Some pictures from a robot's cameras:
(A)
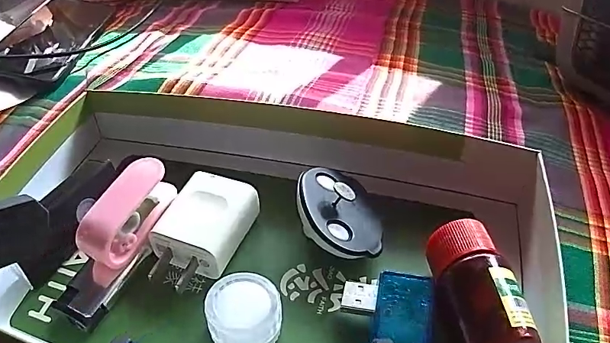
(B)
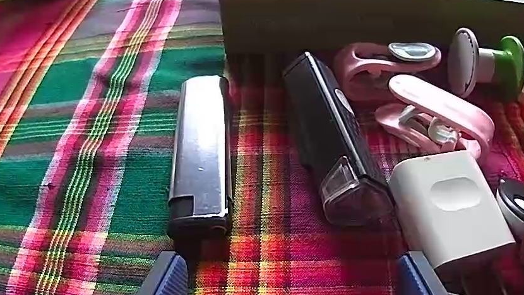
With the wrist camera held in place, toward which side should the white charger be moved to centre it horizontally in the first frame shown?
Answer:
Right
